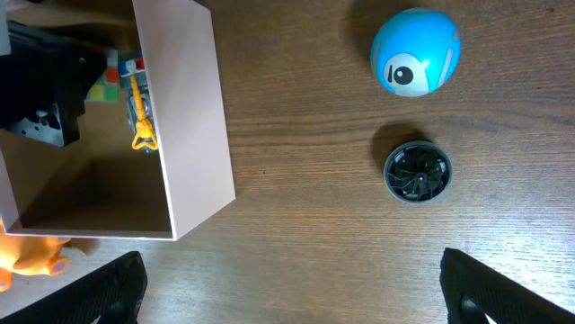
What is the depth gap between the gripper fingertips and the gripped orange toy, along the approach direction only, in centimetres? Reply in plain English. 18.8 cm from the fingertips.
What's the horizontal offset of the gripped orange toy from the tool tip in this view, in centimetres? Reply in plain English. Something like 30.0 cm left.
